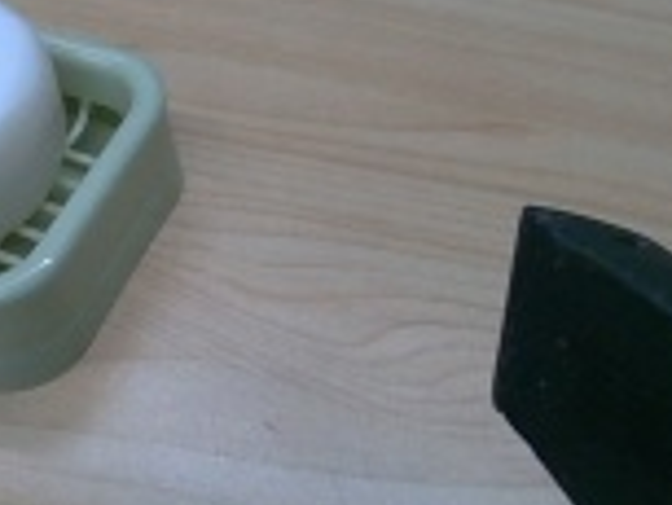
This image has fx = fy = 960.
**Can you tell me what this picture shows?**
A pale green soap dish holding a smooth white object sits on a light wood-grain surface at the left, with a dark, angular object, probably part of the gripper, at the right edge.

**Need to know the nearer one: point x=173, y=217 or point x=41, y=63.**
Point x=41, y=63, by the look of it.

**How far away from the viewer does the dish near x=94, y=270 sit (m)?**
About 0.21 m.

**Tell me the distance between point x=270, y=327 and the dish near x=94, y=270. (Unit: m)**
The distance is about 0.04 m.

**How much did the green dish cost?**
I can't tell its price from the photo.

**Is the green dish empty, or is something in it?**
It isn't empty; a smooth white object is resting in it.

